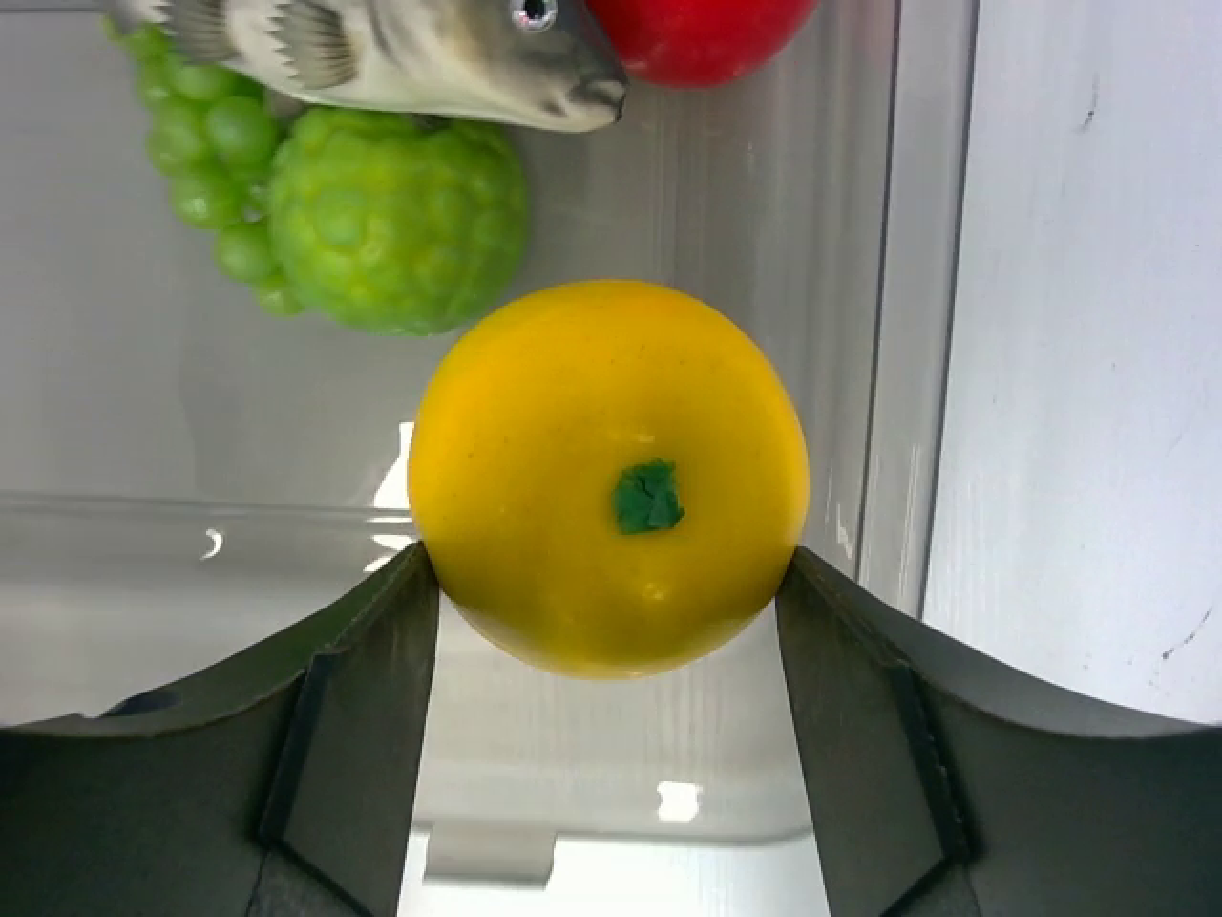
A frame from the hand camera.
Going straight from the grey fish near column 401, row 48 to the yellow fruit near column 608, row 478 covers 122 mm.
Of the yellow fruit and the grey fish, the more remote from the camera is the grey fish.
The yellow fruit has a width of 69 mm.
